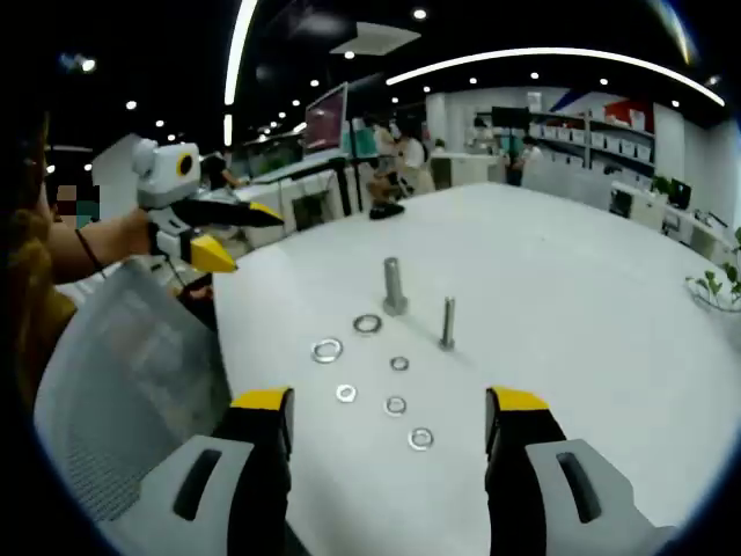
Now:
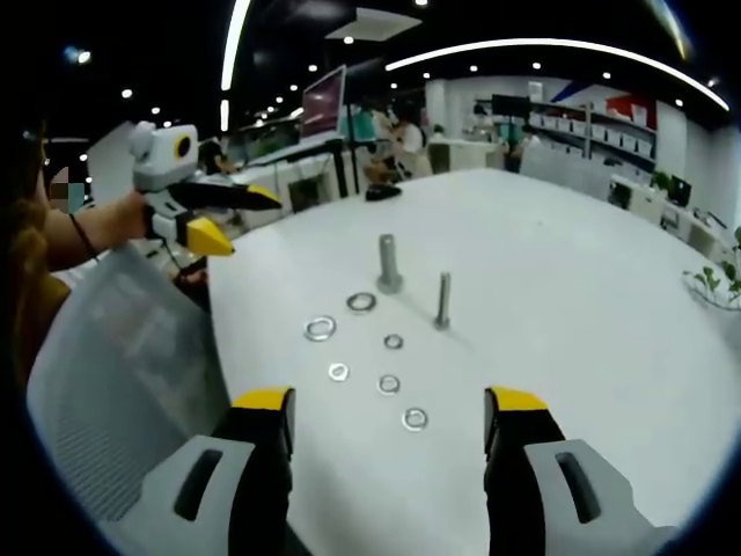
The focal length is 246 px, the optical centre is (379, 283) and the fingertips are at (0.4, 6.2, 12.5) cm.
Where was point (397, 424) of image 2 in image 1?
[403, 443]
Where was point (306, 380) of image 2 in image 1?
[313, 400]
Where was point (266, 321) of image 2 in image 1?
[273, 341]
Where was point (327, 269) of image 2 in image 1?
[332, 290]
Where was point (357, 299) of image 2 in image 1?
[363, 321]
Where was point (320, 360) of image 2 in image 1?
[327, 382]
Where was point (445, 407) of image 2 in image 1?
[450, 426]
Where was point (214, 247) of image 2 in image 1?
[219, 264]
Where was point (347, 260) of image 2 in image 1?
[351, 281]
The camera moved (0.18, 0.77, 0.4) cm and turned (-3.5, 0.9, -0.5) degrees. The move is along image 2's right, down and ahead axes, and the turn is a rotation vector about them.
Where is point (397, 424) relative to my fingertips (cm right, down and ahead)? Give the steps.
In image 1: (403, 443)
Lens distortion: too large to triangulate
Depth ≈ 15.7 cm
Right of the camera ≈ 1.4 cm
Down from the camera ≈ 10.3 cm
From the fingertips = (right, down, depth) − fingertips = (1.4, 10.3, 15.7) − (0.4, 6.2, 12.5) = (1.0, 4.1, 3.2) cm
Between the fingers? no
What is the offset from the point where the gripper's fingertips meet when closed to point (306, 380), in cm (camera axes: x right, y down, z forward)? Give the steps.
In image 1: (313, 400)
Lens distortion: too large to triangulate
Depth ≈ 19.6 cm
Right of the camera ≈ -6.4 cm
Down from the camera ≈ 8.5 cm
From the fingertips = (right, down, depth) − fingertips = (-6.4, 8.5, 19.6) − (0.4, 6.2, 12.5) = (-6.8, 2.3, 7.1) cm
Between the fingers? no
